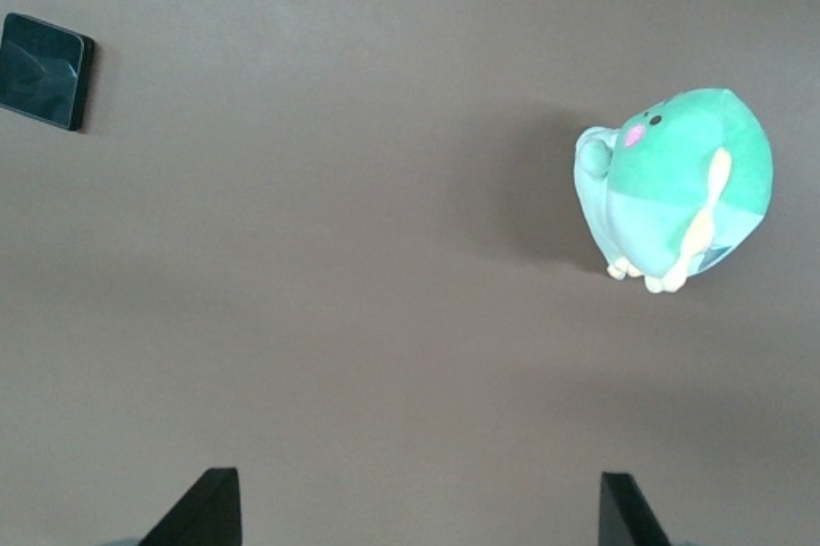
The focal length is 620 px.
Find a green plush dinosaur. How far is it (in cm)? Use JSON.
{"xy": [684, 190], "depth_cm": 37.6}
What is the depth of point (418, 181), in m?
0.556
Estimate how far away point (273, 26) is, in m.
0.532
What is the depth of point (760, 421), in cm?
59.1
